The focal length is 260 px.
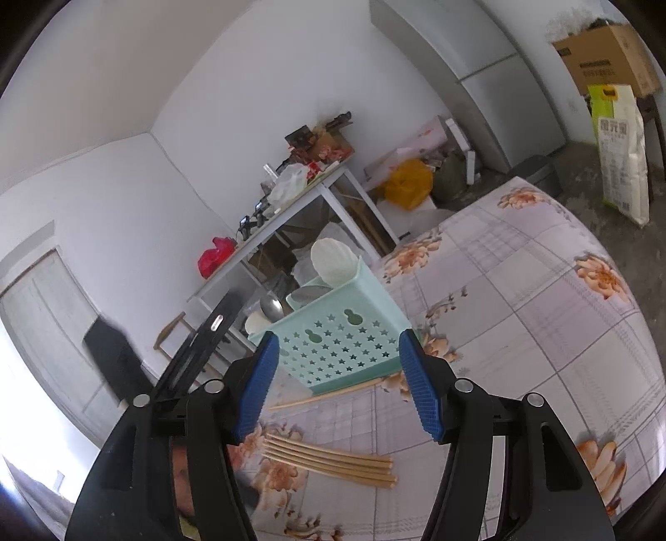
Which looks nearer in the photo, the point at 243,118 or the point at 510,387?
the point at 510,387

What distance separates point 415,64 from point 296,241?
1.856 m

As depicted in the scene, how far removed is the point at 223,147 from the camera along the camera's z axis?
2115 millimetres

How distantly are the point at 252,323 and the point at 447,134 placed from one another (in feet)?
6.283

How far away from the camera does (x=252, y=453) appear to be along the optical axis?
12.06 inches

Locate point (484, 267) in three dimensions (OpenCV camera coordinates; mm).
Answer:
(211, -9, 325)

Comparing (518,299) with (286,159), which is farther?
(286,159)

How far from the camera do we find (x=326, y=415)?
0.972 feet

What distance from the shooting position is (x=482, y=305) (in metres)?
0.280

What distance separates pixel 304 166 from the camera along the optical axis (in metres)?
0.997

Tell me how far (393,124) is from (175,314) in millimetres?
2384

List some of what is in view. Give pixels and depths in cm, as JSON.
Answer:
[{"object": "basket", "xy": [346, 341], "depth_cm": 27.4}, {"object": "floral tablecloth", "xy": [520, 333], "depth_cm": 20.8}]

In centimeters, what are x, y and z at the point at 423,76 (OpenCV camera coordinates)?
(67.3, -158.3, 149.6)

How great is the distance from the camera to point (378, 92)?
65.52 inches

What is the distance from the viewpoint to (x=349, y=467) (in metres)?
0.210

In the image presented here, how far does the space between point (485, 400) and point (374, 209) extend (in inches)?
57.41

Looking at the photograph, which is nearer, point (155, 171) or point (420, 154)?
point (420, 154)

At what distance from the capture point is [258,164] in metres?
2.141
